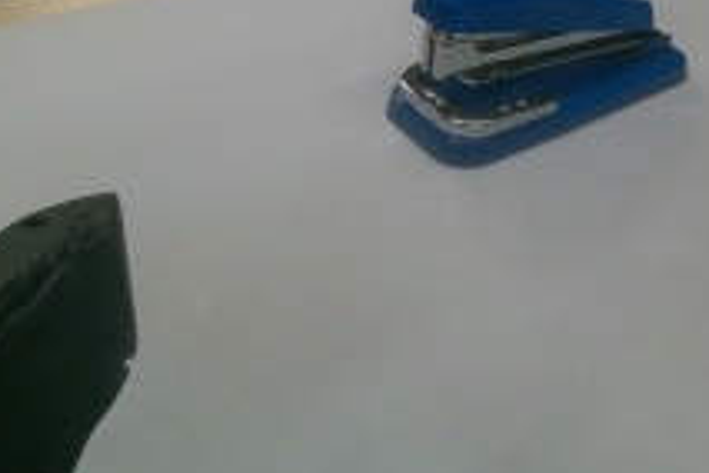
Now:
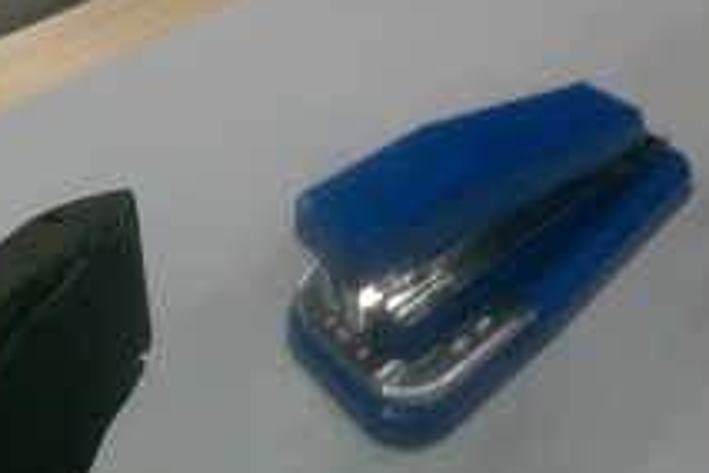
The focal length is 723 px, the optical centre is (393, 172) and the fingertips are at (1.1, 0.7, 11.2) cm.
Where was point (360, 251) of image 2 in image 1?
[452, 8]
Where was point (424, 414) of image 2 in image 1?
[474, 142]
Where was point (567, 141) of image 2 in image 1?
out of view
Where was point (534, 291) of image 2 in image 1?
[557, 96]
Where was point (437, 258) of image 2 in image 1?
[497, 51]
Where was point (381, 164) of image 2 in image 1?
out of view
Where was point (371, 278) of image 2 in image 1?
[456, 34]
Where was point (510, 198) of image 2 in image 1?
[550, 20]
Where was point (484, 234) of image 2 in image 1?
[529, 51]
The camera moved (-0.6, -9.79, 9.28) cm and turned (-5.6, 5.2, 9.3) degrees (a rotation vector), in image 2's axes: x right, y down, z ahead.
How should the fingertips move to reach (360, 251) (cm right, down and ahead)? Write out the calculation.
In image 1: (452, 8)
Lens distortion: small
With the camera's turn undone = (452, 8) rotated by (5.6, -5.2, -9.3) degrees = (353, -70)
Parallax in y = -70 - 251 = -321 px
Pixels from centre = -70 - 172 = -242 px
Depth = (focal length * move down - pixels from centre * move ahead) / parallax = (723 * (-9.79) - (-242) * 9.28) / (-321) = (-7078.17 - (-2245.76)) / (-321) = -4832.41 / (-321) = 15.1 cm
Right of the camera = (x - centre x) * depth / focal length = (360 - 393) * 15.1 / 723 = -0.7 cm
Down from the camera = (y - centre y) * depth / focal length = (251 - 172) * 15.1 / 723 = 1.6 cm
Offset = (right, down, depth) - fingertips = (-0.7, 1.6, 15.1) - (1.1, 0.7, 11.2) = (-1.8, 0.9, 3.9) cm
Between the fingers? no
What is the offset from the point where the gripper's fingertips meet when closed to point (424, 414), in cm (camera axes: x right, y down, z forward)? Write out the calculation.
In image 1: (474, 142)
Lens distortion: small
With the camera's turn undone = (474, 142) rotated by (5.6, -5.2, -9.3) degrees = (397, 64)
Parallax in y = 64 - 414 = -350 px
Pixels from centre = 64 - 172 = -108 px
Depth = (focal length * move down - pixels from centre * move ahead) / parallax = (723 * (-9.79) - (-108) * 9.28) / (-350) = (-7078.17 - (-1002.24)) / (-350) = -6075.93 / (-350) = 17.4 cm
Right of the camera = (x - centre x) * depth / focal length = (424 - 393) * 17.4 / 723 = 0.7 cm
Down from the camera = (y - centre y) * depth / focal length = (414 - 172) * 17.4 / 723 = 5.8 cm
Offset = (right, down, depth) - fingertips = (0.7, 5.8, 17.4) - (1.1, 0.7, 11.2) = (-0.4, 5.1, 6.2) cm
Between the fingers? no
